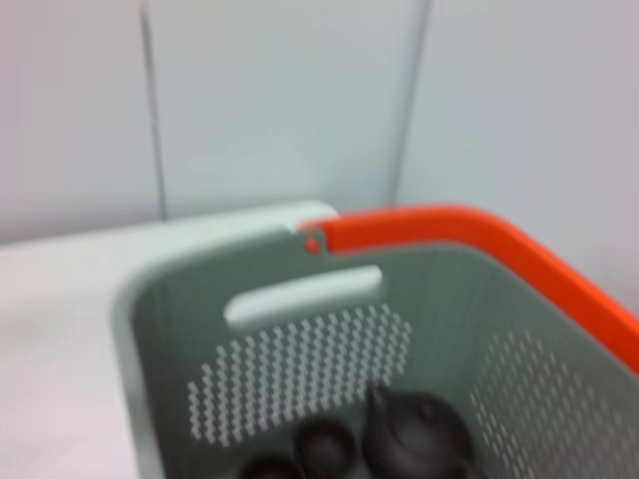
front-most of the spot at pixel (204, 58), the teapot at (413, 443): The teapot at (413, 443)
front-most of the spot at pixel (618, 128), the spot at pixel (20, 179): The spot at pixel (618, 128)
front-most of the spot at pixel (461, 162), the spot at pixel (73, 59): The spot at pixel (73, 59)
the spot at pixel (243, 140) observed depth: 705 millimeters
range to the spot at pixel (55, 194): 653 millimeters
distance the spot at pixel (20, 179) to the teapot at (413, 443): 473 millimeters
Euclidean distance the spot at pixel (461, 162) to the spot at pixel (73, 59): 416 millimeters
